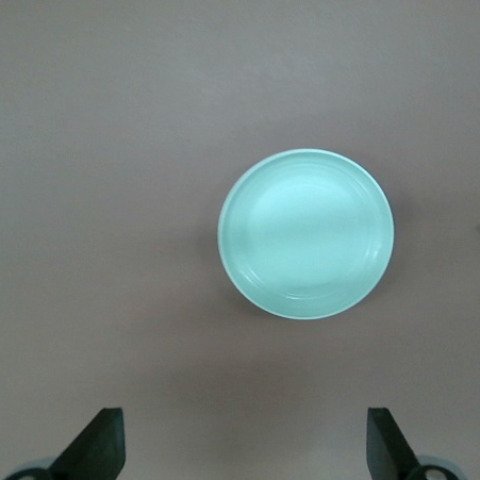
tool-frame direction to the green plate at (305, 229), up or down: up
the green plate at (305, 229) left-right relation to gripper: right
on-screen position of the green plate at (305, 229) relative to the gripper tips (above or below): above
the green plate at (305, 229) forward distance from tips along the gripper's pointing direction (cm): 32.9
